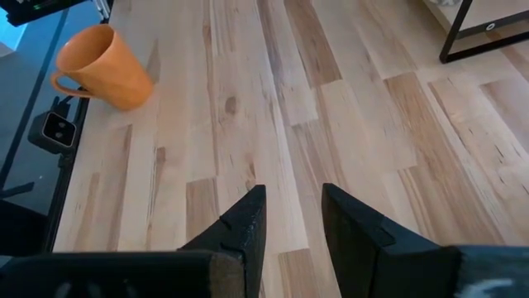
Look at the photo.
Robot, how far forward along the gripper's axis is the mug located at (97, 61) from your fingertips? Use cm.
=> Close to 25.4 cm.
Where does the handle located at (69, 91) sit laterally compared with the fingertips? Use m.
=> Roughly 0.306 m left for the handle located at (69, 91).
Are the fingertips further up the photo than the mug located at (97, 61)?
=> No.
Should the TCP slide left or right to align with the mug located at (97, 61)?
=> Going by the photo, left.
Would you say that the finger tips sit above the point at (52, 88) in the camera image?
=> No.
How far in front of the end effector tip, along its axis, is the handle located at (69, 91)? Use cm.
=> It's 29.9 cm.
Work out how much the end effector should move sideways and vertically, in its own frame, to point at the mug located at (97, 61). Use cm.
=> The sideways and vertical offset from the gripper's axis to the mug located at (97, 61) is 22.6 cm left and 4.1 cm up.
